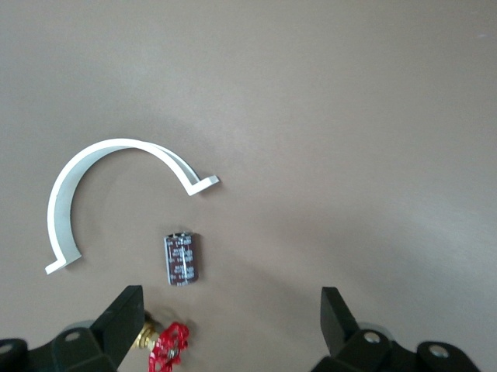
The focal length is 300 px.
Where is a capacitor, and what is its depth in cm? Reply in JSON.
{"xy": [178, 244], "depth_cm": 28.8}
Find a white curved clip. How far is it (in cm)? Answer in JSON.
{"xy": [63, 243], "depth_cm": 30.7}
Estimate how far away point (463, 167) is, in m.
0.28
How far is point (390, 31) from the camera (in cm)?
27.6
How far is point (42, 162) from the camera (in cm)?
32.5
